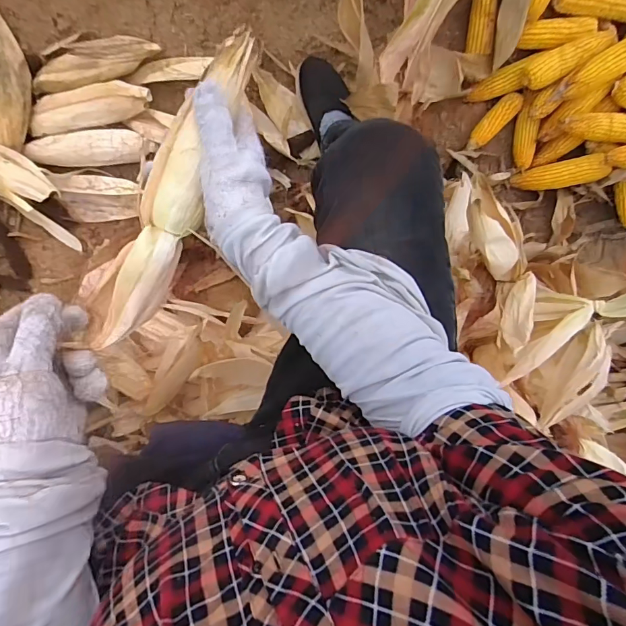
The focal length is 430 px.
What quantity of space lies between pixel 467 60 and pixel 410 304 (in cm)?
61.9

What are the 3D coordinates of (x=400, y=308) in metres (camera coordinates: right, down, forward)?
(0.081, -0.004, 0.383)

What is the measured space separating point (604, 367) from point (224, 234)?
0.56m

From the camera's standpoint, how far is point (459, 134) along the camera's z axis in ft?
2.88

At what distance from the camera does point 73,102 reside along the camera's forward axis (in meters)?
0.77

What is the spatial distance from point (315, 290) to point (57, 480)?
255mm

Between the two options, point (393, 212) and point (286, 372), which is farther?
point (286, 372)

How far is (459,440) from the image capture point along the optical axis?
295mm

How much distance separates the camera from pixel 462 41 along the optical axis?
816 millimetres

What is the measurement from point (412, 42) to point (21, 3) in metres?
0.66

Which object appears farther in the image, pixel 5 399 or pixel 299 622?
pixel 5 399

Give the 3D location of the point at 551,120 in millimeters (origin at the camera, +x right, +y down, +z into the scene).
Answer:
(484, -390, 818)

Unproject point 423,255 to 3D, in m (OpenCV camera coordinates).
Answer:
(0.107, -0.056, 0.399)

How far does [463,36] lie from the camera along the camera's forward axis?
0.81m

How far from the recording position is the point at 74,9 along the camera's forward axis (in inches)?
29.70

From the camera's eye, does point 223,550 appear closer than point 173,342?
Yes

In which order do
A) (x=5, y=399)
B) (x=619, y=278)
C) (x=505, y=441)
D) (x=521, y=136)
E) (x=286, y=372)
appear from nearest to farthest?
(x=505, y=441) → (x=5, y=399) → (x=286, y=372) → (x=619, y=278) → (x=521, y=136)

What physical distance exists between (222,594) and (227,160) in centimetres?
32.5

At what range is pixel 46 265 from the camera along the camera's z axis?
2.710 ft

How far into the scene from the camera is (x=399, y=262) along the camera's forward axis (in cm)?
39.1

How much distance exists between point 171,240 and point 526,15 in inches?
30.80

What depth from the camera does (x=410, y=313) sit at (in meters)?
0.39

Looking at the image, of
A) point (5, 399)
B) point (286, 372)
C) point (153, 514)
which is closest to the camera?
point (5, 399)
